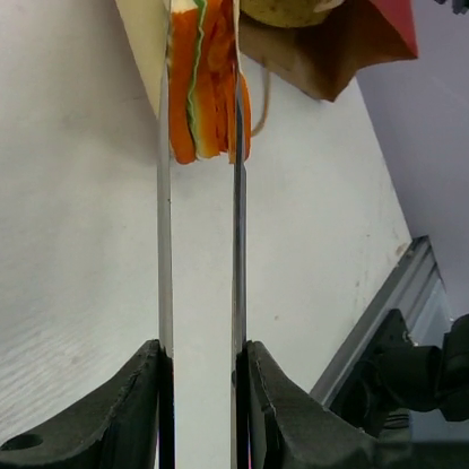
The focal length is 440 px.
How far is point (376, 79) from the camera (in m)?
0.618
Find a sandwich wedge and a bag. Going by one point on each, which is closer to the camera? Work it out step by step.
Sandwich wedge: pixel (203, 68), depth ~ 19.3 cm
Bag: pixel (320, 57), depth ~ 48.6 cm
Comparison: 19.3 < 48.6
Closer: sandwich wedge
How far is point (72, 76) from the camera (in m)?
0.263
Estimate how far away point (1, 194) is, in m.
0.221
